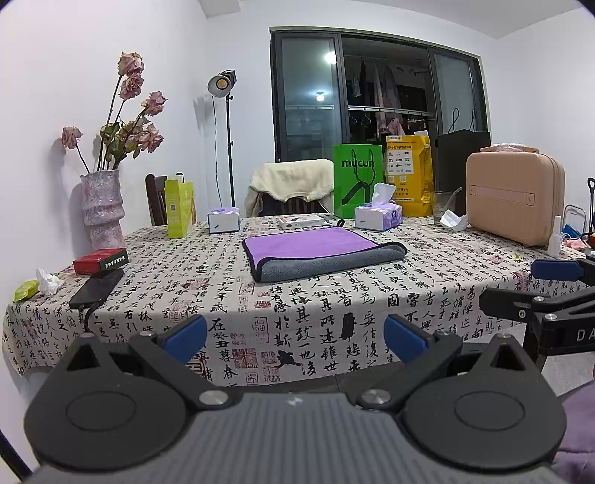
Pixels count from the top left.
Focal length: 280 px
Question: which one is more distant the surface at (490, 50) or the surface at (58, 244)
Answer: The surface at (490, 50)

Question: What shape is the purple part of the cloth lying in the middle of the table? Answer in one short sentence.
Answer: The purple part is rectangular.

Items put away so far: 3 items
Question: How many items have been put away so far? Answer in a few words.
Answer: 3 items

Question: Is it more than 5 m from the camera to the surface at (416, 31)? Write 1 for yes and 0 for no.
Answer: 0

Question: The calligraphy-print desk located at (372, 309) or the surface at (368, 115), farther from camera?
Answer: The surface at (368, 115)

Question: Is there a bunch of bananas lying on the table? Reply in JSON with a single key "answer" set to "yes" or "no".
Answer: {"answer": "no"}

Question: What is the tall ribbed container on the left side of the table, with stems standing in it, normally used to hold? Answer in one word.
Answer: Flowers

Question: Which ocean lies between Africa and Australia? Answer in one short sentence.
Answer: The Indian Ocean lies between Africa and Australia.

